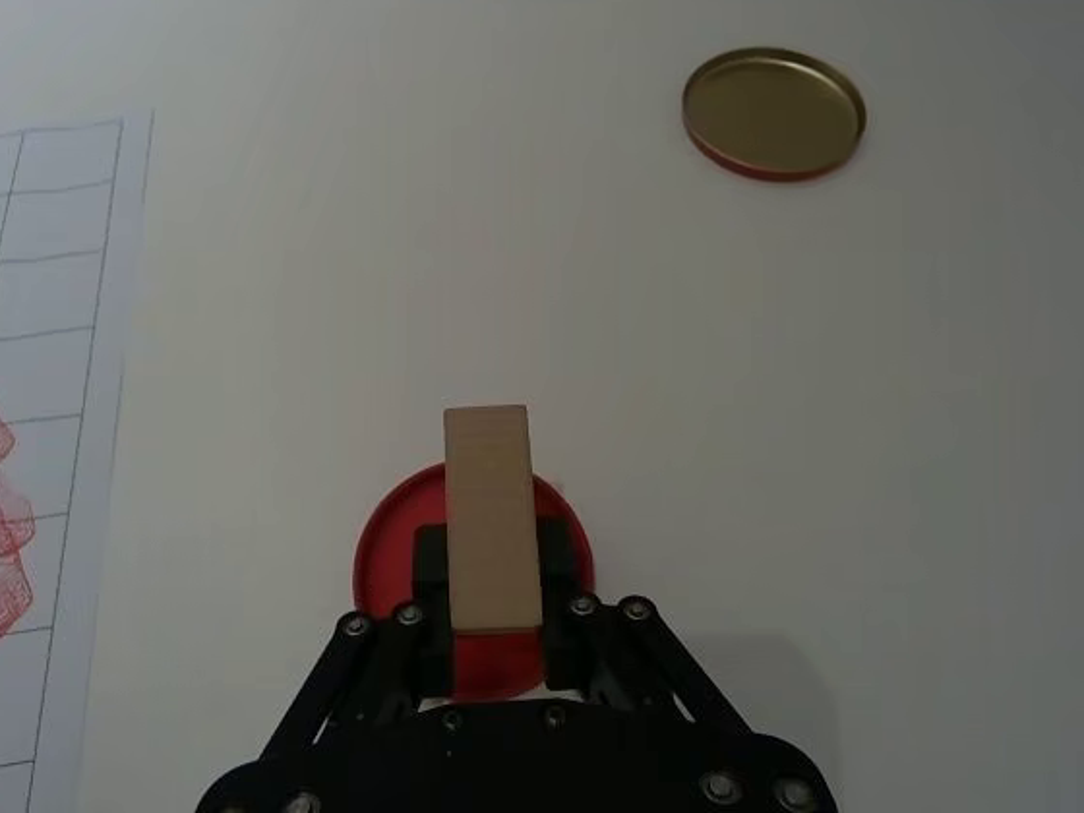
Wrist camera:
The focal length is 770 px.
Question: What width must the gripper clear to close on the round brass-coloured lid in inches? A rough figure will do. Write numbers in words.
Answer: three inches

